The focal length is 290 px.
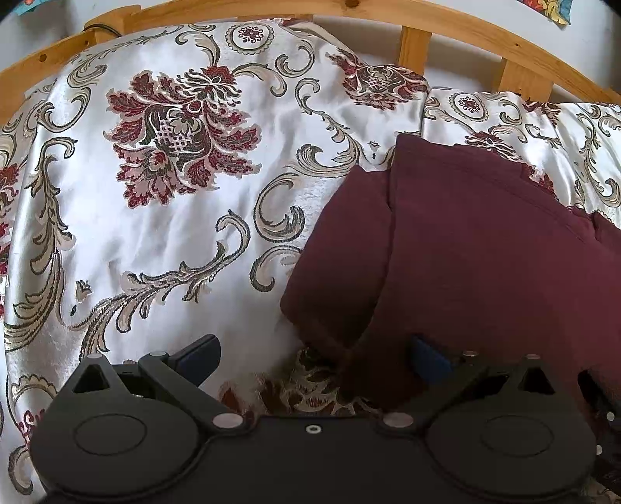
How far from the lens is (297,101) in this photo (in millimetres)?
310

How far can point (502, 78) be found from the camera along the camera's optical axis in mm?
338

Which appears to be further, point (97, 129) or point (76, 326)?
point (97, 129)

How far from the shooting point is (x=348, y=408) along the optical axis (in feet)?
0.50

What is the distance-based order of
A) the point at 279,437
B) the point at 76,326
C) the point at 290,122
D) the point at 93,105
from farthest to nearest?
the point at 290,122, the point at 93,105, the point at 76,326, the point at 279,437

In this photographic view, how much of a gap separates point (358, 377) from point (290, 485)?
0.12 m

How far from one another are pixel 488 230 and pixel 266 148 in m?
0.22

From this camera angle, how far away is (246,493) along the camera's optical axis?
0.04m

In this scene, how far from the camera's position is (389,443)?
0.170ft

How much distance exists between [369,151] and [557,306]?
0.23 metres

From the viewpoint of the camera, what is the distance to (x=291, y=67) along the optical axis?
30.9cm

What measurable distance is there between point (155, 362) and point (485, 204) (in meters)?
0.26

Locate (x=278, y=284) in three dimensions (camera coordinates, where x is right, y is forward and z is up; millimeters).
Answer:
(-24, 197, -11)

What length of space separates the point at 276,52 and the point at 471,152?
10.65 inches

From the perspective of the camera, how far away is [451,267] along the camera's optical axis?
0.653 feet

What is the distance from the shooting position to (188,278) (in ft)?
0.63

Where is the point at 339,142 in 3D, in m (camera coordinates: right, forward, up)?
(0.025, 0.277, 0.129)

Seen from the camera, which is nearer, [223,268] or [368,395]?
[368,395]

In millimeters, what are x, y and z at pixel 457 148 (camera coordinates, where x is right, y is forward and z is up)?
(139, 239, 116)

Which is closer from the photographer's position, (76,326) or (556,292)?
(76,326)

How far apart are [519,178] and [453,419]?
0.860ft

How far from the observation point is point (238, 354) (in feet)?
0.53

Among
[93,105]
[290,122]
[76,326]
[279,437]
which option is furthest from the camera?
[290,122]
